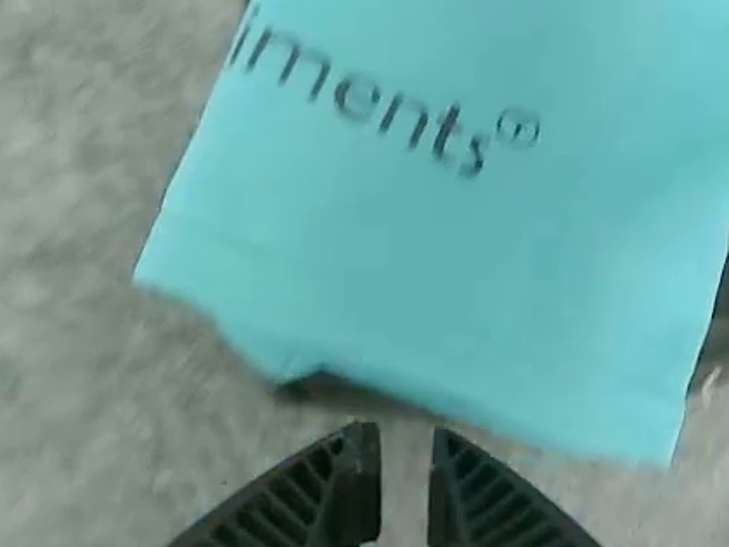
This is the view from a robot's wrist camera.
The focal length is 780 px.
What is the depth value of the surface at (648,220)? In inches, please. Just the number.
7.8
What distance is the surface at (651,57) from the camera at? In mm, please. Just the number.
214
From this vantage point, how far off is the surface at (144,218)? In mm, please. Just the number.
240
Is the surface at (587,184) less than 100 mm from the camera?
no
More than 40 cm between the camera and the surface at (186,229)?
no
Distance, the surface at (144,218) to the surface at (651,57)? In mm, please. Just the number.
152
